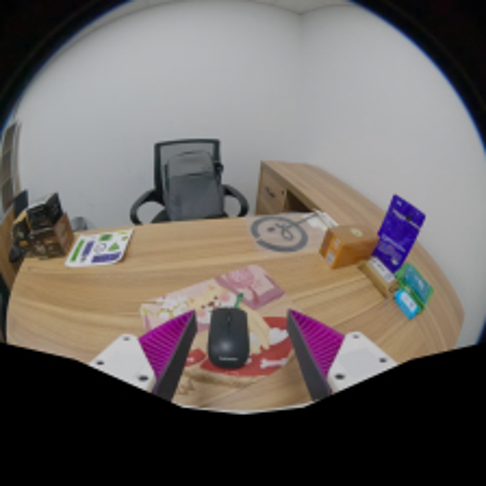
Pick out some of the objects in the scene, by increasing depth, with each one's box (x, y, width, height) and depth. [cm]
black computer mouse: [208, 308, 42, 61], 23.0 cm
pink cartoon mouse pad: [141, 265, 154, 141], 32.0 cm
purple pouch: [373, 195, 52, 78], 36.9 cm
small brown box: [319, 223, 61, 46], 37.3 cm
brown cardboard box: [358, 256, 41, 41], 38.4 cm
white sticker sheet: [65, 230, 67, 37], 38.9 cm
black office chair: [130, 139, 120, 87], 97.9 cm
gray backpack: [163, 150, 63, 71], 98.5 cm

